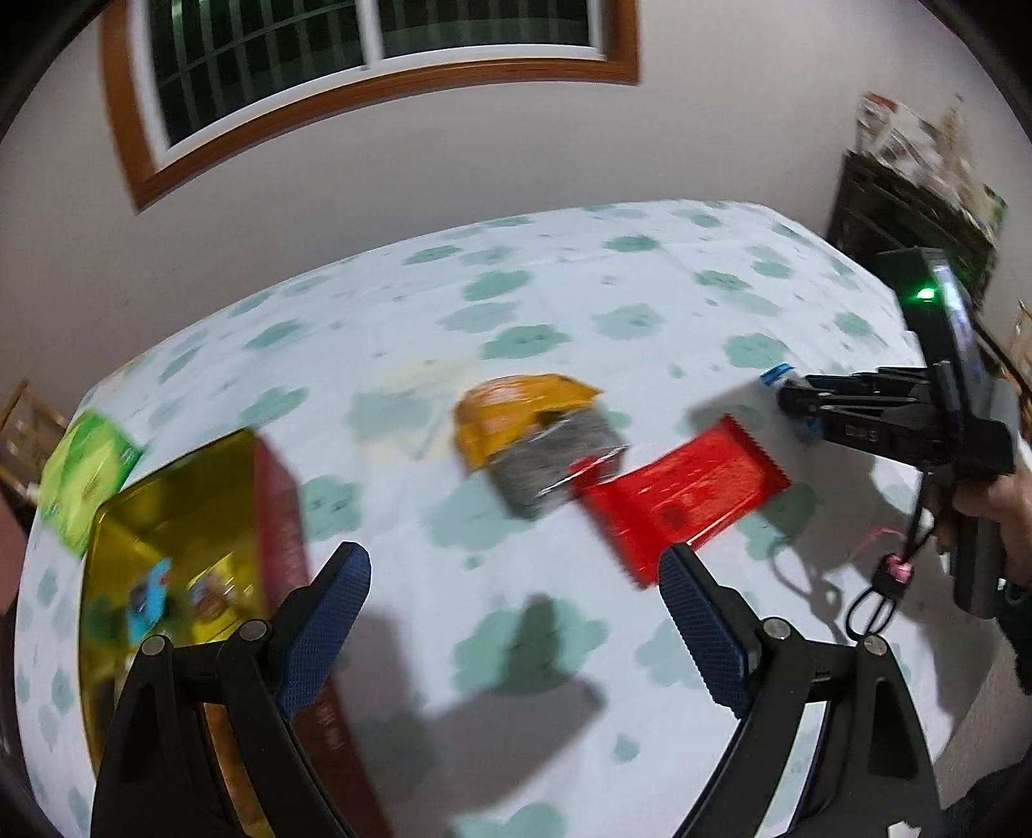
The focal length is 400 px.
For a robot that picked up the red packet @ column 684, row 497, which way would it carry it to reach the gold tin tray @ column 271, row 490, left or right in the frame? left
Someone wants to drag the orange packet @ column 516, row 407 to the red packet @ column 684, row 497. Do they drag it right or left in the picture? right
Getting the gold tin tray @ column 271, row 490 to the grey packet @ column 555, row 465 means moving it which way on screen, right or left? right
